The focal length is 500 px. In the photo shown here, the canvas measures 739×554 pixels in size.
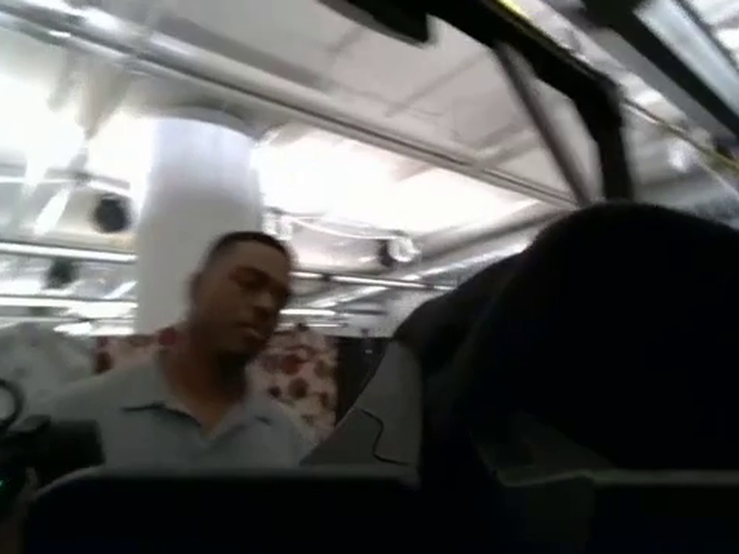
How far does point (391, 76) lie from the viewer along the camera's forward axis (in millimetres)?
2756

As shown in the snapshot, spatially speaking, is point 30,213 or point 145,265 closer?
point 145,265

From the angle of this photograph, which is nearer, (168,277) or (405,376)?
(405,376)

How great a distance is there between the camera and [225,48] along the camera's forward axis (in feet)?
8.06

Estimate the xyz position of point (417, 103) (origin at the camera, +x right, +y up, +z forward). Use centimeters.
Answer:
(29.1, 103.2, 297.6)

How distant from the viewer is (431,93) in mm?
2887

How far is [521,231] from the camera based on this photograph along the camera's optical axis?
440.3 centimetres

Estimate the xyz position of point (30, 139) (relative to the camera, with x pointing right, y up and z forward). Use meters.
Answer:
(-1.944, 0.789, 2.866)

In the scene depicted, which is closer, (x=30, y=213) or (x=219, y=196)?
(x=219, y=196)

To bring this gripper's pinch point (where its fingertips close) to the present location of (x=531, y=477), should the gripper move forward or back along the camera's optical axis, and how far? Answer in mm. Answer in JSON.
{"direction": "back", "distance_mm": 55}

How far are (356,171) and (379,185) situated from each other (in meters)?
0.27

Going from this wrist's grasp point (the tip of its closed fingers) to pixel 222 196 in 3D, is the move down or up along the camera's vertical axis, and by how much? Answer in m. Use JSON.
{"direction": "up", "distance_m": 0.462}

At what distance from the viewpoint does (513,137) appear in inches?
130.84

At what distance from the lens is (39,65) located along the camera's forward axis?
2361 millimetres

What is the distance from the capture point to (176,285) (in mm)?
2552

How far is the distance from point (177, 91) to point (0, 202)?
1.78 m

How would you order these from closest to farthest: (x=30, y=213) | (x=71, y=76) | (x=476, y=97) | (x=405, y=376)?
(x=405, y=376) < (x=71, y=76) < (x=476, y=97) < (x=30, y=213)

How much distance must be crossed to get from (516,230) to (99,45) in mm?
3488

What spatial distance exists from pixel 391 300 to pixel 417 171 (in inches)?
69.28

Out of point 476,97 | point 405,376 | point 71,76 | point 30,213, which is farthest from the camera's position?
point 30,213

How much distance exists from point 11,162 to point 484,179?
301.1 centimetres

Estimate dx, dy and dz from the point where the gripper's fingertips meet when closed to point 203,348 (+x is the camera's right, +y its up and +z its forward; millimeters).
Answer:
(-255, -86, 626)

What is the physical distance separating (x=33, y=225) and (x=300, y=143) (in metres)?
2.19

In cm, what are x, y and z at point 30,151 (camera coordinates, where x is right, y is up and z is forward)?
(-201.5, 74.5, 297.1)

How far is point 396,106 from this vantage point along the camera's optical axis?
117.31 inches

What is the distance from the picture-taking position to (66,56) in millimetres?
2307

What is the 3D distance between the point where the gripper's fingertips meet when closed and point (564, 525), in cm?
6.7
